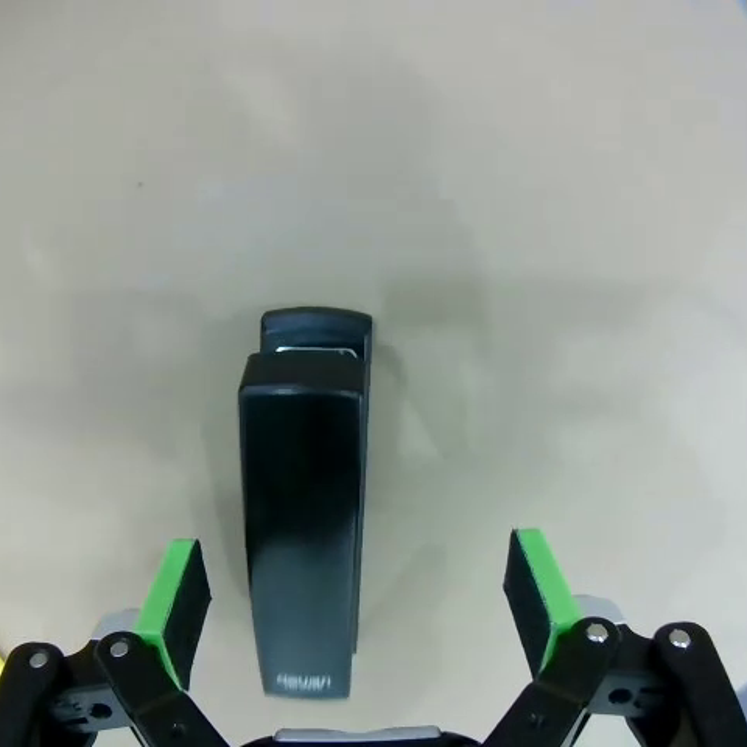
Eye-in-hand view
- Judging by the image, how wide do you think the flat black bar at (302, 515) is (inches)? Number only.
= 1.1
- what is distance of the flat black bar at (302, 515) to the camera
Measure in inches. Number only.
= 4.9
